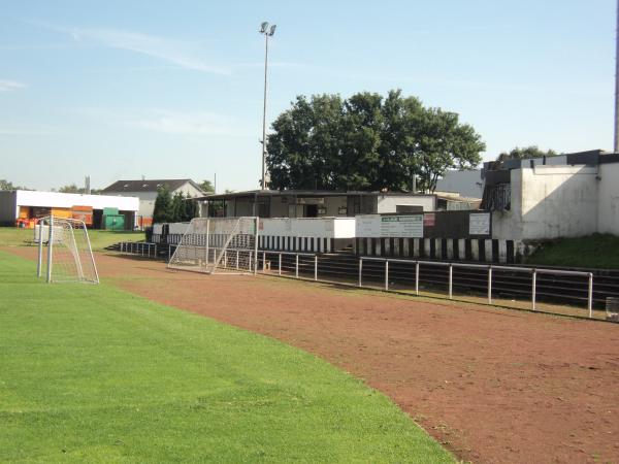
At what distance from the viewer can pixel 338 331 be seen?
1198 cm

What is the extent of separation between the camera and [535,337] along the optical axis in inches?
464

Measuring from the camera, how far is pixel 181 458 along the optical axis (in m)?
4.77

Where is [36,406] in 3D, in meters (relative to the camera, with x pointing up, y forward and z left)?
(-1.57, 5.87, 2.46)

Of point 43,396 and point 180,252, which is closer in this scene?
point 43,396

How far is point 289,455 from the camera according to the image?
4938 millimetres

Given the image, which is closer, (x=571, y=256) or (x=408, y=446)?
(x=408, y=446)

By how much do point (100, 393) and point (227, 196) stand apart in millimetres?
38874

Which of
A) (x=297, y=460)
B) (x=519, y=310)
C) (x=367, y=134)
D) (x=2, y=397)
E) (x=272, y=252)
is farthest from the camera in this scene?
(x=367, y=134)

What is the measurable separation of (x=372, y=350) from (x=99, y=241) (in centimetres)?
5295

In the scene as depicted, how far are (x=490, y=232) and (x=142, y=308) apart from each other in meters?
12.9

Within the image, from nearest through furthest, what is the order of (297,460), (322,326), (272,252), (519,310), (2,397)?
1. (297,460)
2. (2,397)
3. (322,326)
4. (519,310)
5. (272,252)

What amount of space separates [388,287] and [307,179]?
34140 millimetres

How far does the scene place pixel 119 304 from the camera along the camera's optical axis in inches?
554

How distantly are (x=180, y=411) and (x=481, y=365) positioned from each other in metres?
4.74

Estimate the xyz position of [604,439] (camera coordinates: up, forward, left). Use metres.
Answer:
(-1.85, 5.81, -2.63)

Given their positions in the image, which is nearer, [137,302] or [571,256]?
[137,302]

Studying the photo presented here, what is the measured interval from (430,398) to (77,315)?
24.3 feet

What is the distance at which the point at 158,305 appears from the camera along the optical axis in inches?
575

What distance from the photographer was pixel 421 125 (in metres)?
51.4

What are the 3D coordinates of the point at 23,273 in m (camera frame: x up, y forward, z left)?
(-1.45, 22.55, 9.91)

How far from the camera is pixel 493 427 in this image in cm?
610

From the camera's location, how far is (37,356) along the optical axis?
8023mm
